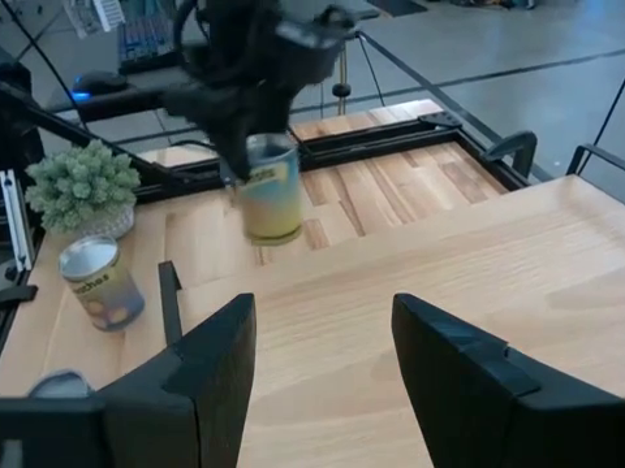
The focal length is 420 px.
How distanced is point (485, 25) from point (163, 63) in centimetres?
404.1

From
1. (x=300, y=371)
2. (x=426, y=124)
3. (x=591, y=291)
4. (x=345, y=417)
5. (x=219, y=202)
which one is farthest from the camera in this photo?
(x=426, y=124)

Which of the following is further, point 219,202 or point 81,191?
point 219,202

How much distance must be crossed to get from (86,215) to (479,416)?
59.7cm

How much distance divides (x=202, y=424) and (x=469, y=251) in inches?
13.35

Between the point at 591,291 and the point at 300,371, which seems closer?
the point at 300,371

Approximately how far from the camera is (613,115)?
8.650ft

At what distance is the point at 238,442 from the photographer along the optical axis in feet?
0.279

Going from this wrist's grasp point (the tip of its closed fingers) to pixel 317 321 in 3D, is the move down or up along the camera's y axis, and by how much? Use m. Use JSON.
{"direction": "down", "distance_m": 0.046}

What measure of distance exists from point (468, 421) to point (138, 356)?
474 mm

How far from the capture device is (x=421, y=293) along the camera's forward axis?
332 mm

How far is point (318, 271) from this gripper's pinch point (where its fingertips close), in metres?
0.248

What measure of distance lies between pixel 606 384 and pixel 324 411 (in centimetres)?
17.5

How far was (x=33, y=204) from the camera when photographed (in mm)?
549

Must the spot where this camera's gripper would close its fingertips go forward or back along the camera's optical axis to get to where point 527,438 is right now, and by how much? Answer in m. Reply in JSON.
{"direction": "back", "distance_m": 0.052}

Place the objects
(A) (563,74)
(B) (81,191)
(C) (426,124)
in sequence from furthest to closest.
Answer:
(A) (563,74) > (C) (426,124) > (B) (81,191)

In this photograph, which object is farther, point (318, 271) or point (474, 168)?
point (474, 168)

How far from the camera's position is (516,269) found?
0.347 meters

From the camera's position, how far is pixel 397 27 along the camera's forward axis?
4290 mm

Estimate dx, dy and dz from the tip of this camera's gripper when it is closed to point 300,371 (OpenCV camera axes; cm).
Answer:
(-1.3, 7.3, 17.5)

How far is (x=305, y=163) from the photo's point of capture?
750mm

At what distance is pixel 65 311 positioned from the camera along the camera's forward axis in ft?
1.748

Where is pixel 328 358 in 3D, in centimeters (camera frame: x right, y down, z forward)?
(1.1, 8.6, 29.1)

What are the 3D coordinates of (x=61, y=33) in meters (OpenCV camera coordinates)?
(-2.354, -1.889, 3.827)

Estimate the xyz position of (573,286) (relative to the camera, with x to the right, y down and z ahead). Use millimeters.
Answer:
(197, 40, 330)

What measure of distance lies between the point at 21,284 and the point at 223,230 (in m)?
0.300

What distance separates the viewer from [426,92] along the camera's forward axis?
3.118 metres
